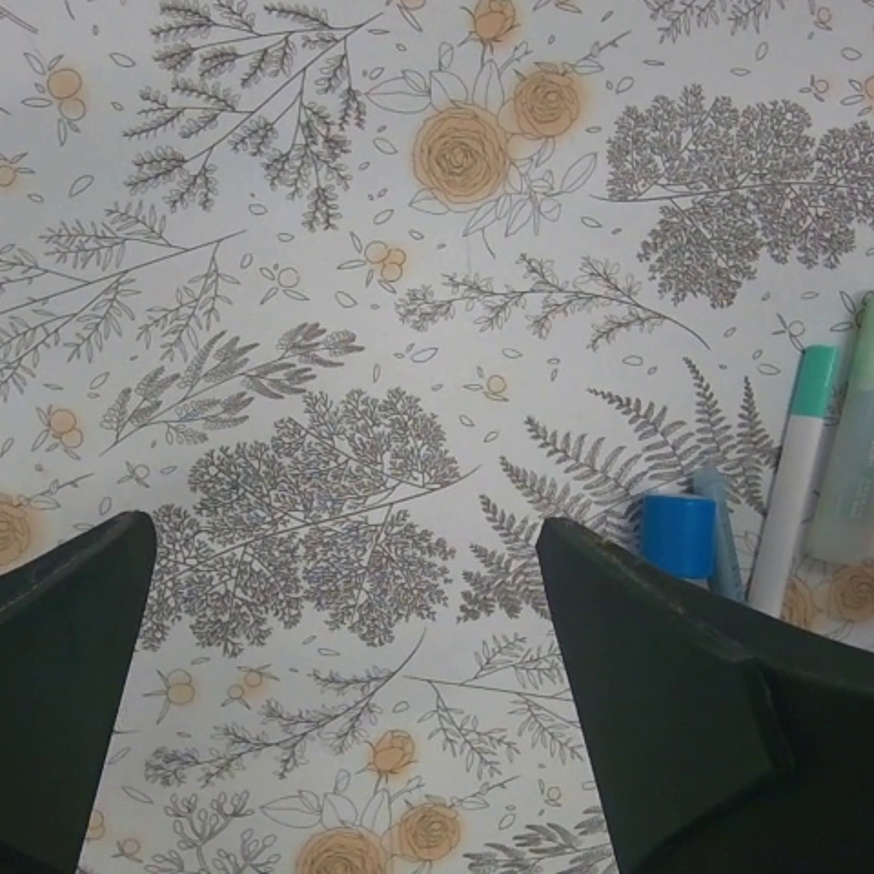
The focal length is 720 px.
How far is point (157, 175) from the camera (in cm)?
27.9
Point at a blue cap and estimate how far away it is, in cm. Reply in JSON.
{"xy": [676, 519], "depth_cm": 27.7}
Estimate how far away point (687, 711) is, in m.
0.09
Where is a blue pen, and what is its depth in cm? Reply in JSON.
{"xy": [712, 483], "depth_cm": 29.5}
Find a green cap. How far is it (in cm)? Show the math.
Location: (822, 359)
Opposite edges: (806, 415), (824, 347)
Span in pixels = √((824 − 806)² + (415 − 347)²) = 70 px
True span ≈ 2.9 cm
Distance = focal length × true span ÷ span in pixels = 720 × 2.9 ÷ 70 = 29.8 cm
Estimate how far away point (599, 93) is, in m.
0.29
